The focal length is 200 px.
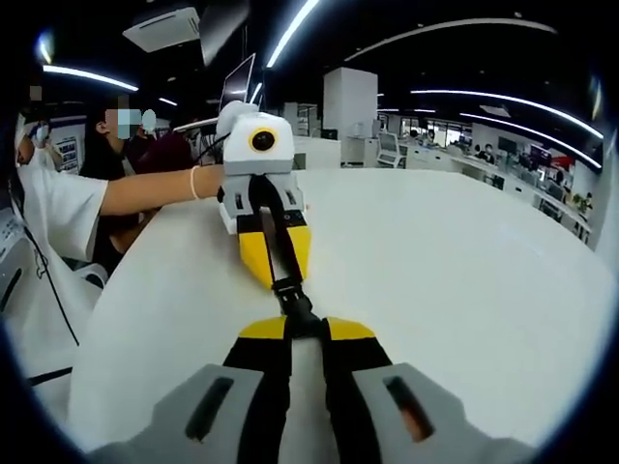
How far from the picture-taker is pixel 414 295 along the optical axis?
0.148m

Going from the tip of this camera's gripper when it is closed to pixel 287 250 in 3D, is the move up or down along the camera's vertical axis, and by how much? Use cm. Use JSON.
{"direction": "up", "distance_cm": 3.9}

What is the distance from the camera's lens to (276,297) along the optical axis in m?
0.151

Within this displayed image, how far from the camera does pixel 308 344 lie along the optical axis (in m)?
0.112

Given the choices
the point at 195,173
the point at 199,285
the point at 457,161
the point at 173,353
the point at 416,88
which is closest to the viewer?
the point at 173,353

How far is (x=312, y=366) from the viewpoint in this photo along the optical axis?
0.100 metres

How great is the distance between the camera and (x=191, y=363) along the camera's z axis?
0.093m

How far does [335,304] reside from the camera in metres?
0.145

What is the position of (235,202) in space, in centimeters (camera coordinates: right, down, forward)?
(-6.5, -2.6, 17.1)

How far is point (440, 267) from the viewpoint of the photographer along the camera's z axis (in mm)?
176

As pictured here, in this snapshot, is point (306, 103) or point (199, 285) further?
point (306, 103)

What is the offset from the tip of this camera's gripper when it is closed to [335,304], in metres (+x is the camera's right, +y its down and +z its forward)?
(0.008, 0.000, 0.017)

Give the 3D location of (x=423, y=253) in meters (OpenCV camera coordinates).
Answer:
(0.126, 0.025, 0.199)

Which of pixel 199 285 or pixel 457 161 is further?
pixel 457 161

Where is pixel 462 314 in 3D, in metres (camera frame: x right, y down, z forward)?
(0.125, 0.067, 0.120)

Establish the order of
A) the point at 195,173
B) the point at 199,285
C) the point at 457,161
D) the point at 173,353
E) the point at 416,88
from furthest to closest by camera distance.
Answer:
the point at 416,88 → the point at 457,161 → the point at 195,173 → the point at 199,285 → the point at 173,353

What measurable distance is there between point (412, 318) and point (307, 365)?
83mm

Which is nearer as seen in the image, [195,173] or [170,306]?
[170,306]

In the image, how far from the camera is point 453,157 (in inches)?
77.60

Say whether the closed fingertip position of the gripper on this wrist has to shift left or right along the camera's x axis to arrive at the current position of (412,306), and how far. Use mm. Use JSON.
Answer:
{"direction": "right", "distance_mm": 70}

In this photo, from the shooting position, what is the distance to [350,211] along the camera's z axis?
0.302 metres

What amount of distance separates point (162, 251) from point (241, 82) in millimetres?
695

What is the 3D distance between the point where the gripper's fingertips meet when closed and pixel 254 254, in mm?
68

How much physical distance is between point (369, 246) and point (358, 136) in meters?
4.270

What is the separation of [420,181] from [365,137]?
3.807m

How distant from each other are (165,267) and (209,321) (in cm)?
9.7

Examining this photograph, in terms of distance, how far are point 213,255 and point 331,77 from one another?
17.988 feet
